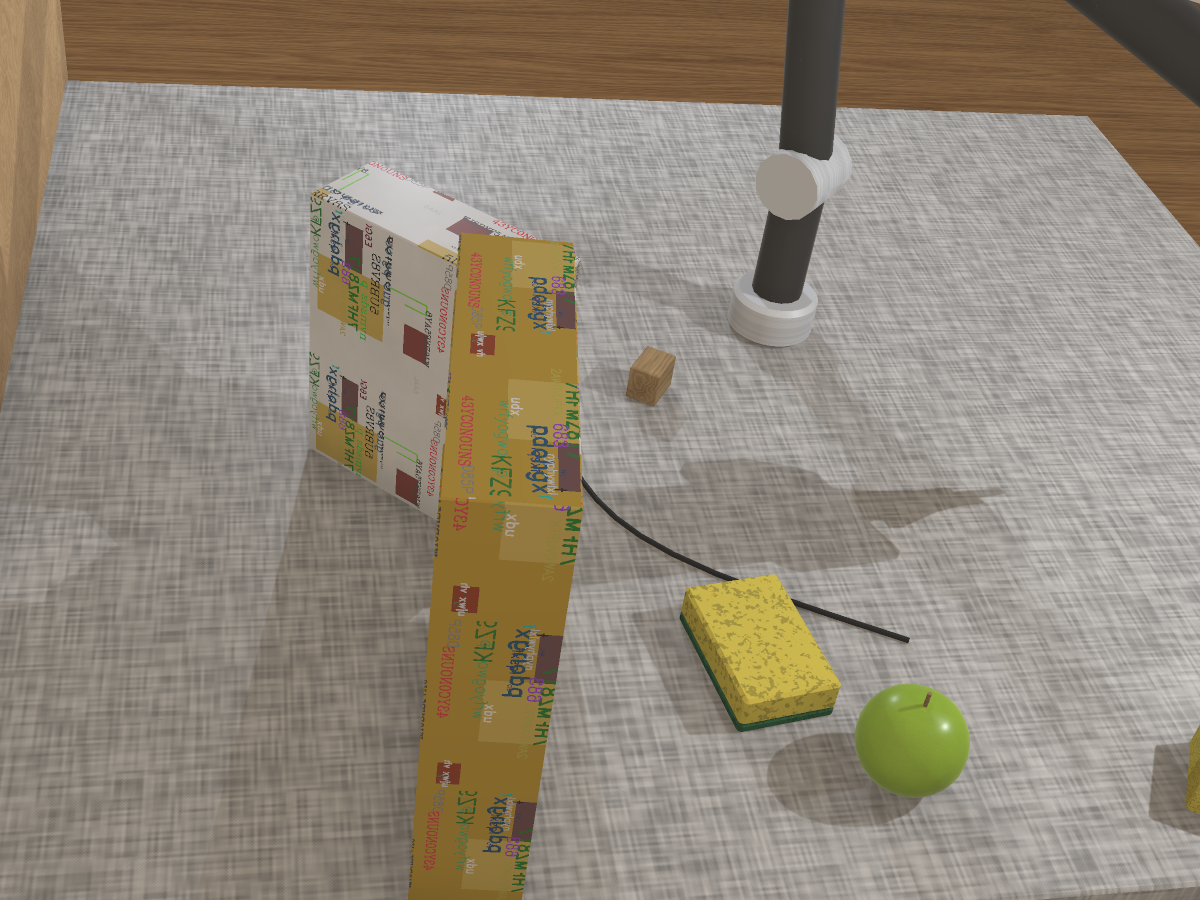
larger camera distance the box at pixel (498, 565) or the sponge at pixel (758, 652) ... the sponge
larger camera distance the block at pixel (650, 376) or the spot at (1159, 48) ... the block at pixel (650, 376)
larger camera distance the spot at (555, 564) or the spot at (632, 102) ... the spot at (632, 102)
